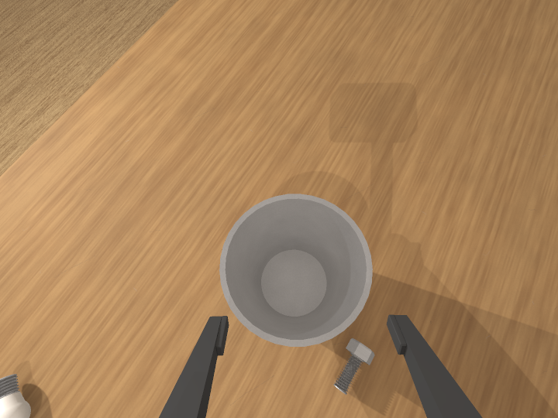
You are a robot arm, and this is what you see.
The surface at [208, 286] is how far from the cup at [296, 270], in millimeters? About 69mm, straight-line.
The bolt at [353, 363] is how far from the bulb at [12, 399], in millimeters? About 221mm, straight-line.
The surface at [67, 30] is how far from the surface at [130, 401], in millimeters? About 2057mm, straight-line.
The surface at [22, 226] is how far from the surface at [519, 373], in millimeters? About 392mm, straight-line.
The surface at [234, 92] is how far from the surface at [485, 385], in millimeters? About 311mm, straight-line.
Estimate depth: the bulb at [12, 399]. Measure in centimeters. Close to 18.9cm.
